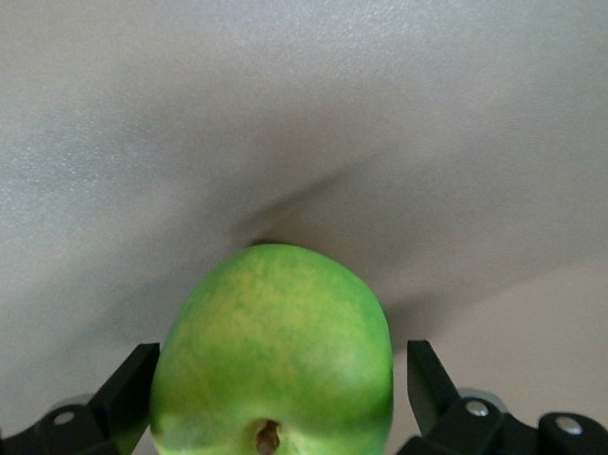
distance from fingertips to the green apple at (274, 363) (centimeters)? Around 5.7 centimeters, I'd say.
